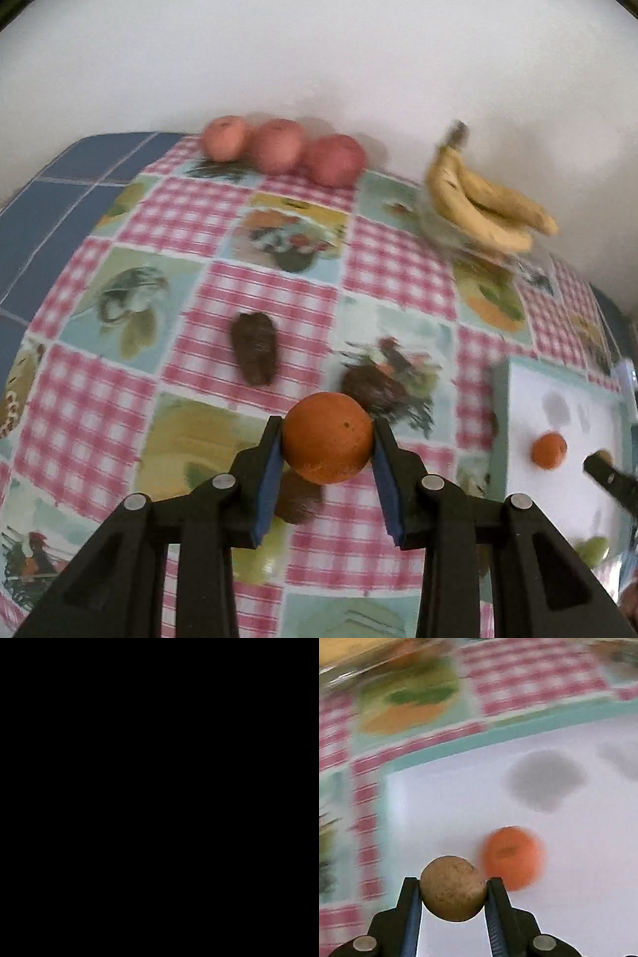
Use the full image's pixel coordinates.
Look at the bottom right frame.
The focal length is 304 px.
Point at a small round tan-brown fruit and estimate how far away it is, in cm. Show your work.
Position in the image: (452, 888)
Endpoints: (419, 888), (486, 888)
Size in the image = 486 - 419 = 67 px
Physical size ≈ 2.4 cm
Depth = focal length * physical size / size in the image = 304 * 2.4 / 67 = 10.9 cm
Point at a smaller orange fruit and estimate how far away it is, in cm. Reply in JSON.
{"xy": [512, 857], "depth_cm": 16.3}
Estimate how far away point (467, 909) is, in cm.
10.6
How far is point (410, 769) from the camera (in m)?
0.223
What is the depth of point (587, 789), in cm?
20.0
